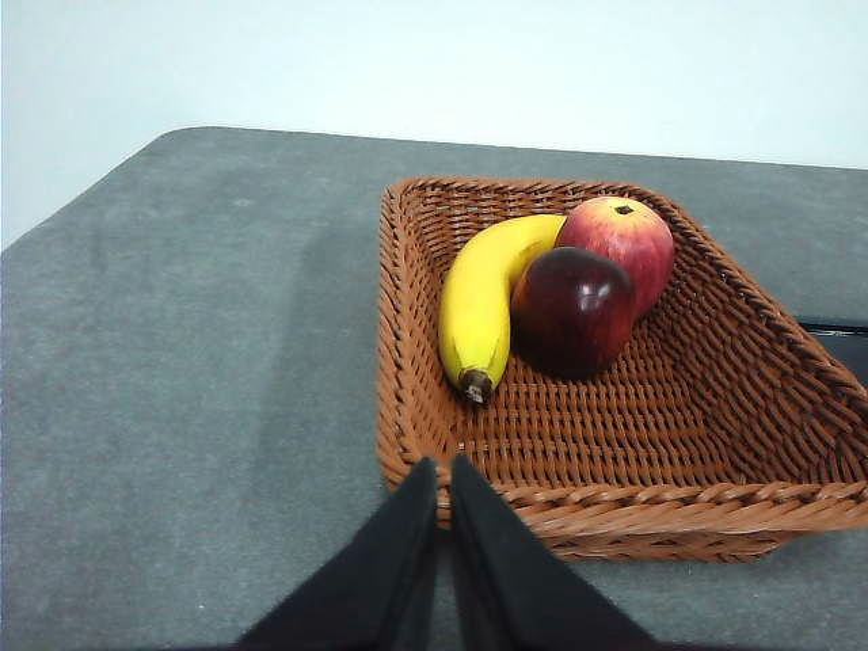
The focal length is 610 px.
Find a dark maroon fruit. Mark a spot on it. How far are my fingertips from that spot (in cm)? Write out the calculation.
Where the fingertips would meet: pixel (449, 474), depth ≈ 12.3 cm
Dark maroon fruit: pixel (573, 308), depth ≈ 30.0 cm
Ahead = object depth − fingertip depth = 30.0 − 12.3 = 17.7 cm
Right of the fingertips ≈ 6.2 cm
Down from the fingertips ≈ -3.8 cm
Straight-line distance = √(ahead² + right² + down²) = √(17.7² + 6.2² + (-3.8)²) = 19.1 cm
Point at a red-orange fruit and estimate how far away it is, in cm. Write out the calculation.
Pixel: (621, 240)
Opposite edges: (580, 205), (664, 284)
Span in pixels = √((664 − 580)² + (284 − 205)²) = 115 px
Physical span ≈ 6.6 cm
Distance = focal length × physical span / span in pixels = 610 × 6.6 / 115 = 35.0 cm
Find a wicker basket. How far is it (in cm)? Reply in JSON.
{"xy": [407, 353], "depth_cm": 24.3}
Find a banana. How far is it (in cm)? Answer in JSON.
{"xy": [483, 305], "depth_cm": 30.8}
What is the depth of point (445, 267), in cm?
41.8
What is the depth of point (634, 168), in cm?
67.5
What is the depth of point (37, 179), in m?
0.709
